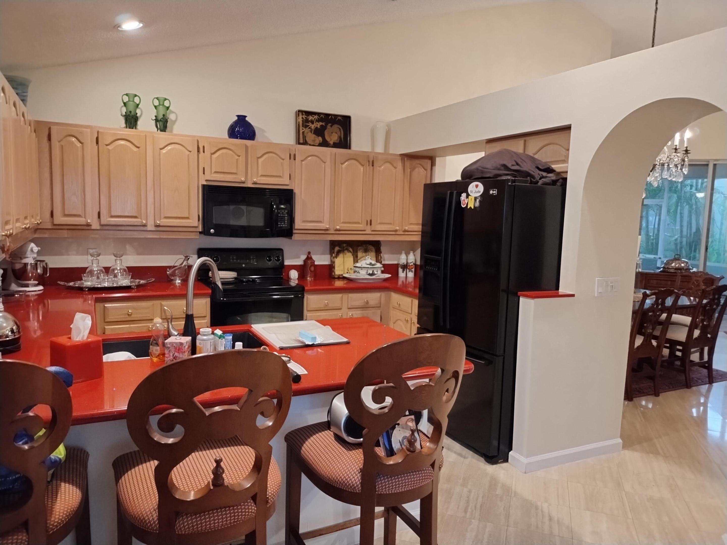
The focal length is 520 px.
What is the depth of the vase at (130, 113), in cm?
404.3
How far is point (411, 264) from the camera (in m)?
5.372
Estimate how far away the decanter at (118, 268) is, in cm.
418.7
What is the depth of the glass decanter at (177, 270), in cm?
436.1
